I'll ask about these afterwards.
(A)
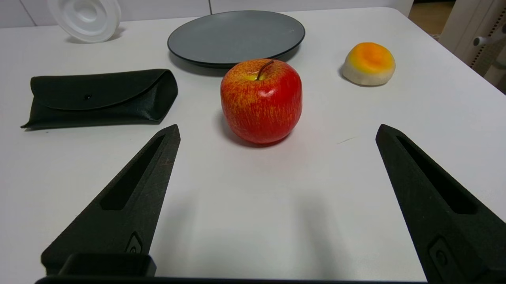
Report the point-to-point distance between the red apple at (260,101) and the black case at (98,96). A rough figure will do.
20 centimeters

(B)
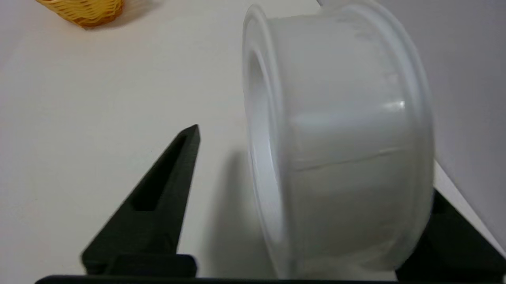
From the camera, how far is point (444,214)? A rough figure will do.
8 centimeters

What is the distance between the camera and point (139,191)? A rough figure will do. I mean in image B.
9 centimeters

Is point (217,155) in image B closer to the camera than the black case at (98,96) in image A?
Yes

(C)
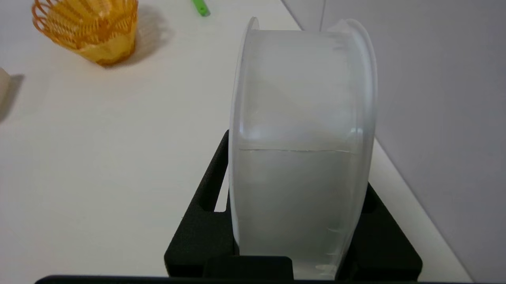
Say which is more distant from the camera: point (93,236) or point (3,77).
Point (3,77)

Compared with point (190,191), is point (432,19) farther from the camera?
No

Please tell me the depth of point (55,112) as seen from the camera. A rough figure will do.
28 centimeters

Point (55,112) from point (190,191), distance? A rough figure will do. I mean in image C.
19 centimeters

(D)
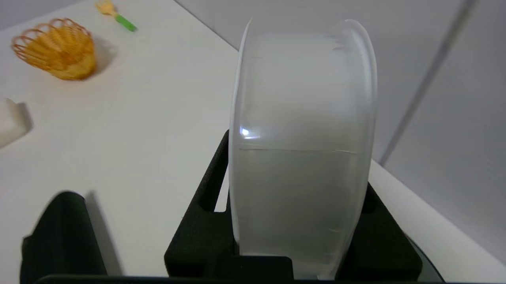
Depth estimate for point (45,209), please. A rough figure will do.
28 centimeters

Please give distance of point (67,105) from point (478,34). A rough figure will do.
52 centimeters

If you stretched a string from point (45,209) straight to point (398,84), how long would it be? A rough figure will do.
39 centimeters

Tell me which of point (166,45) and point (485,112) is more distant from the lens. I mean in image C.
Point (166,45)

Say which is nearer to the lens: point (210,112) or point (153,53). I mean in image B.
Point (210,112)

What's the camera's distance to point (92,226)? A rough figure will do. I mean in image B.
16 centimeters

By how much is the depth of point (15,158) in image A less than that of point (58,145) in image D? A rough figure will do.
10 centimeters

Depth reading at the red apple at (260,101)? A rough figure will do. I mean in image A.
22 centimeters

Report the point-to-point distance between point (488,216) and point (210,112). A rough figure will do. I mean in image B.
22 centimeters

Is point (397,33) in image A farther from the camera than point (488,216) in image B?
Yes

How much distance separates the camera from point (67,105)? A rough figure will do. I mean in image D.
42 centimeters

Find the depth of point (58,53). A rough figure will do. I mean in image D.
46 centimeters

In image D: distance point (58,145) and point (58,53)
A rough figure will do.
20 centimeters

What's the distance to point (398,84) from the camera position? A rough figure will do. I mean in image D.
24 centimeters

